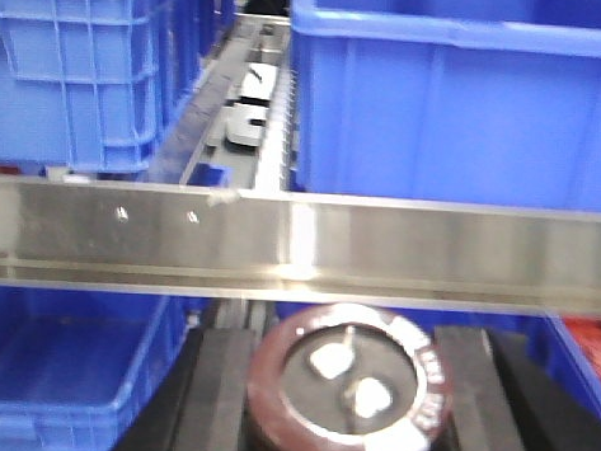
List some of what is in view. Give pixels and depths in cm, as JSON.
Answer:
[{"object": "large blue bin", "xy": [494, 97], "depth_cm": 50.2}, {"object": "cylindrical capacitor", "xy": [348, 395], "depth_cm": 9.4}]

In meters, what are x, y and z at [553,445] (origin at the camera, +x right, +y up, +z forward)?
(0.032, -0.028, 0.080)

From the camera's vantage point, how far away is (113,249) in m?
0.554

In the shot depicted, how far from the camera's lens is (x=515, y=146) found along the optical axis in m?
0.524

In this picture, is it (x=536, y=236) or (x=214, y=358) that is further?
(x=536, y=236)

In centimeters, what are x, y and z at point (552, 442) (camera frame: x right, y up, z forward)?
(3.2, -2.8, 8.0)

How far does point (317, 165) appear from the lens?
0.544m

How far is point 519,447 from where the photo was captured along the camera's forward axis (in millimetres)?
87

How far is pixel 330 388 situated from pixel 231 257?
464 millimetres

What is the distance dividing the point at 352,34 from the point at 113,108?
22.2 centimetres

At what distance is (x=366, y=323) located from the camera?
4.09 inches

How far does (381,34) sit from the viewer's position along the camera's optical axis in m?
0.467

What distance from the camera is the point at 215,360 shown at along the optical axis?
104 millimetres

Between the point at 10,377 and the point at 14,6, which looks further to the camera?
the point at 10,377

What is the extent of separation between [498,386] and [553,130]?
469 mm

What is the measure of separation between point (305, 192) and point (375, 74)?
0.379 ft

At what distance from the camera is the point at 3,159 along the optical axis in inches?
22.76

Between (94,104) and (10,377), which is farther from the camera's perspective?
(10,377)
